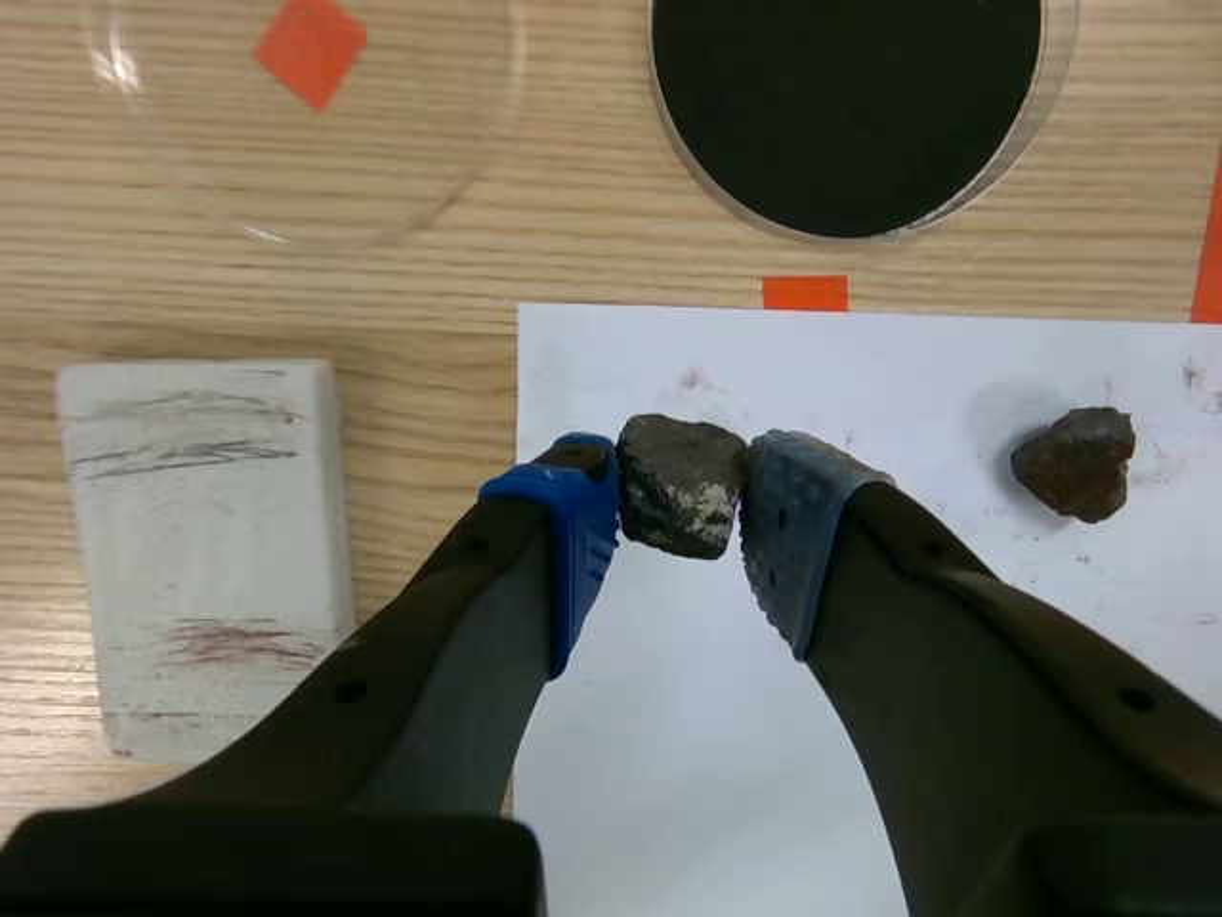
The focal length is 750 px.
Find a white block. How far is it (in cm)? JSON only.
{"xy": [205, 472], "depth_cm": 17.2}
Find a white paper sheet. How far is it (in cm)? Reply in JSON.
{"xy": [694, 782], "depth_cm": 19.9}
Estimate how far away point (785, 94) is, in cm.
16.4
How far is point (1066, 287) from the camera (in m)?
0.174
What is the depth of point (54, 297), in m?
0.178
